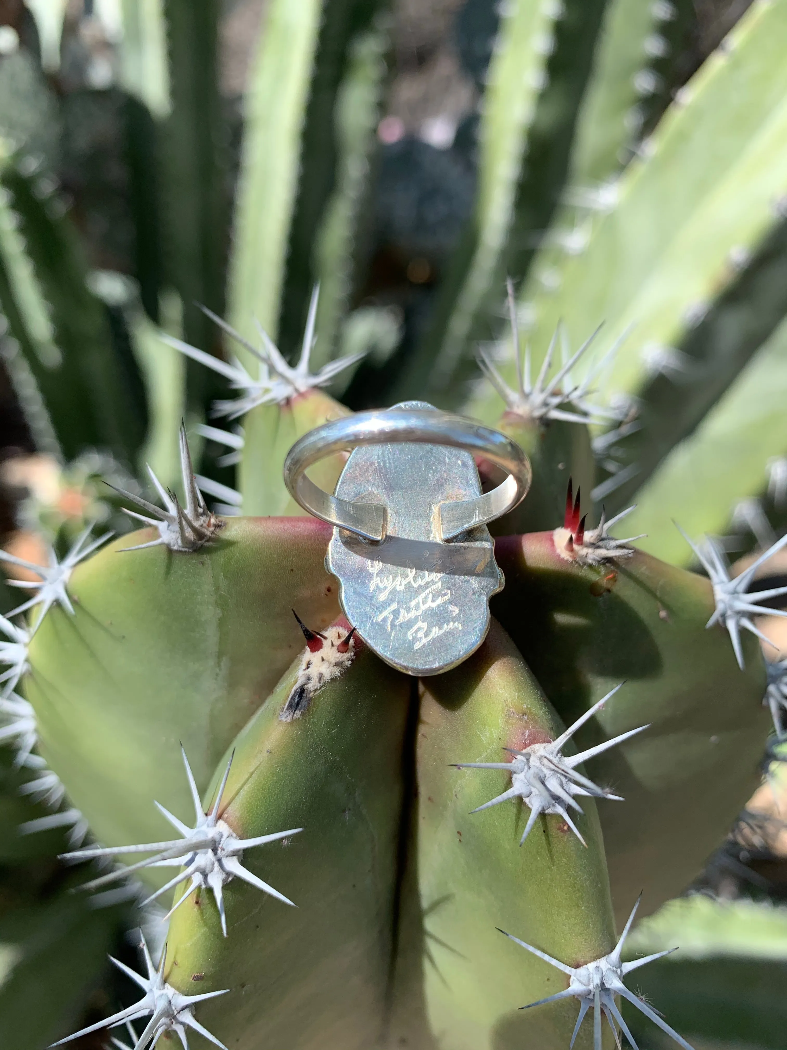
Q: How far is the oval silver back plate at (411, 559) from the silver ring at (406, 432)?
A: around 1.6 cm
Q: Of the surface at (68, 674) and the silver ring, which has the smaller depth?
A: the silver ring
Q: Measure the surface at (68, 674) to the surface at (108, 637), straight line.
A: around 0.8 cm
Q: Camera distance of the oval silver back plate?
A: around 9.8 cm
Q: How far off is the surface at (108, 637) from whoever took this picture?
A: around 10.3 cm
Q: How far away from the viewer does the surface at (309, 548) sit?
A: around 10.1 cm
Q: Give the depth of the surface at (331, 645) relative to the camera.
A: around 9.6 cm
